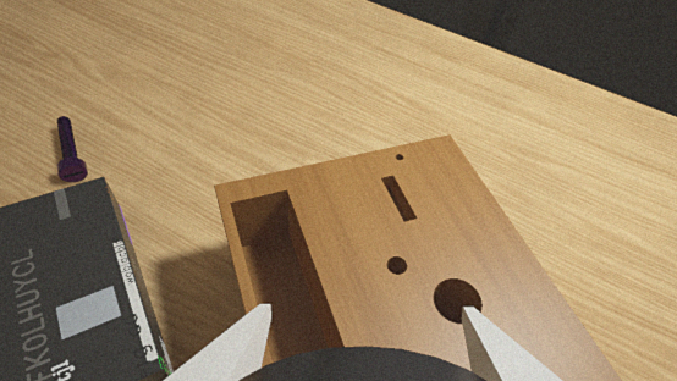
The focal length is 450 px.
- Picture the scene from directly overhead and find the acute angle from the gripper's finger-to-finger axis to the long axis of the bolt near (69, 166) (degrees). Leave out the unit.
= 62
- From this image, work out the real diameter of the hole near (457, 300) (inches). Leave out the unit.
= 1
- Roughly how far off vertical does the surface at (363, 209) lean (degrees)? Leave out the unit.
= 90
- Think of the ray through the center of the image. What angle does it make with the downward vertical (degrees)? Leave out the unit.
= 39
